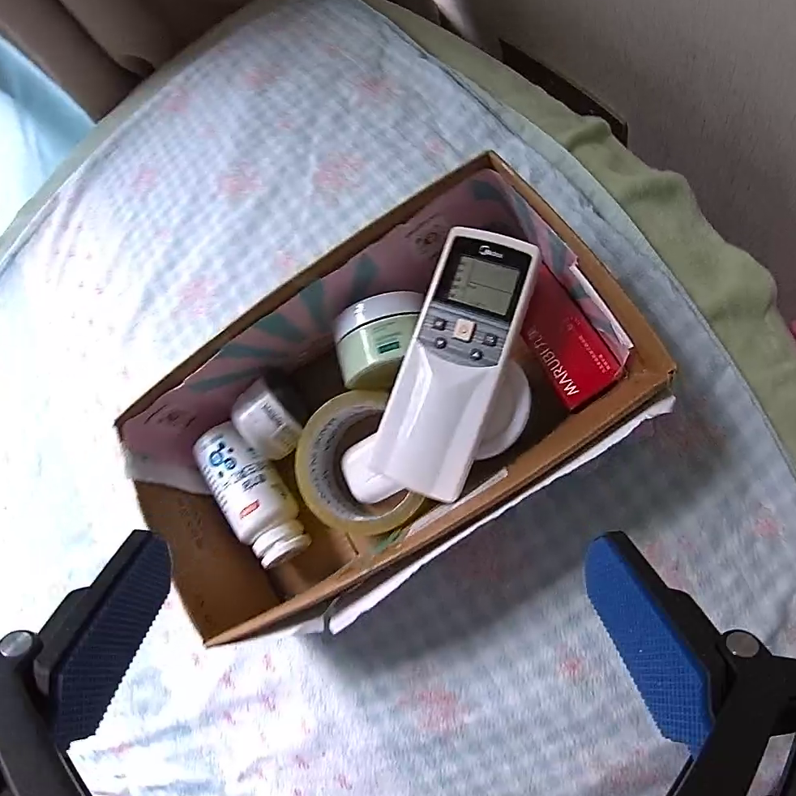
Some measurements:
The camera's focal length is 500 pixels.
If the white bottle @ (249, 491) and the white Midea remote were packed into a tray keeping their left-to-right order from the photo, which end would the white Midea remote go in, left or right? Right
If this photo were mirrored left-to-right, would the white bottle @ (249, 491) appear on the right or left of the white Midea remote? Right
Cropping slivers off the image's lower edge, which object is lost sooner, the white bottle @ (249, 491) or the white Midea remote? The white bottle
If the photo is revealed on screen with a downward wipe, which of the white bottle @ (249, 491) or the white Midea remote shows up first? The white Midea remote
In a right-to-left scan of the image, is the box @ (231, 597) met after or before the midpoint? After
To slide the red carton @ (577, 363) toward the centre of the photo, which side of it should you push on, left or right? Right
